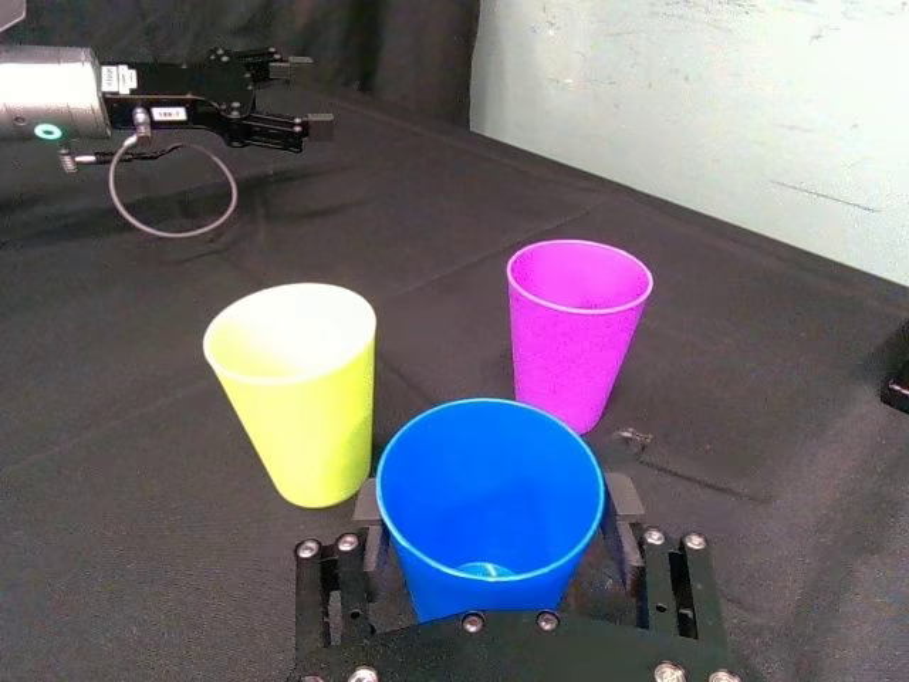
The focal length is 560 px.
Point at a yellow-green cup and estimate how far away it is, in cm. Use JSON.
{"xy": [293, 391], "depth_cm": 19.2}
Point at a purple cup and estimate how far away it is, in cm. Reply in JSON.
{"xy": [574, 333], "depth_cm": 22.8}
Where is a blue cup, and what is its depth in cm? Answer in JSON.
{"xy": [492, 496], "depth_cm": 19.5}
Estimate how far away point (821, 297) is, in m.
0.384
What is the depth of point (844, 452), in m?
0.273
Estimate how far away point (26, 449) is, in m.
0.270
